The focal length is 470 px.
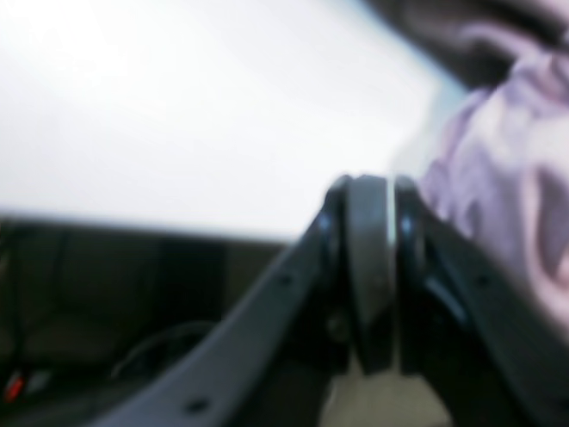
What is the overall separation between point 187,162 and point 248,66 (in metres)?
0.048

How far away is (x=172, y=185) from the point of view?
0.198 metres

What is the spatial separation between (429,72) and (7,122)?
0.169 m

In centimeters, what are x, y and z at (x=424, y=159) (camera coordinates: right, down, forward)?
(6.2, -2.4, 20.2)

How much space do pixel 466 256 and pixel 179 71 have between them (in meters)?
0.160

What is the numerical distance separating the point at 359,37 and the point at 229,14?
0.056m

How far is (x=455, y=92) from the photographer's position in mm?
211

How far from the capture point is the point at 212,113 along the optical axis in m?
0.205

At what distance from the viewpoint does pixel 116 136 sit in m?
0.202

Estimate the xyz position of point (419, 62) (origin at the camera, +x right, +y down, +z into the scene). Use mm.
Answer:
(62, -70, 214)

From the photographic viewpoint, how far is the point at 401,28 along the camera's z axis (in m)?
0.218

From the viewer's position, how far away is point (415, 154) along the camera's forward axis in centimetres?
20.3

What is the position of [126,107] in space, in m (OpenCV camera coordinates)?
(-0.059, -0.041, 0.205)

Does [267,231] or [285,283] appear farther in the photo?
[267,231]

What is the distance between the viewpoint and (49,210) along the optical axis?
0.194 m

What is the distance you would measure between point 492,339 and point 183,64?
0.180m

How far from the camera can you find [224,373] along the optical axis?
6.6 cm

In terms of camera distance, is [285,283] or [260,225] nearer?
[285,283]

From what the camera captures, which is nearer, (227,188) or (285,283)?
(285,283)

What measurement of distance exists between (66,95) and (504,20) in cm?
18.3

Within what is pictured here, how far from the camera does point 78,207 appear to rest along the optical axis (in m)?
0.195
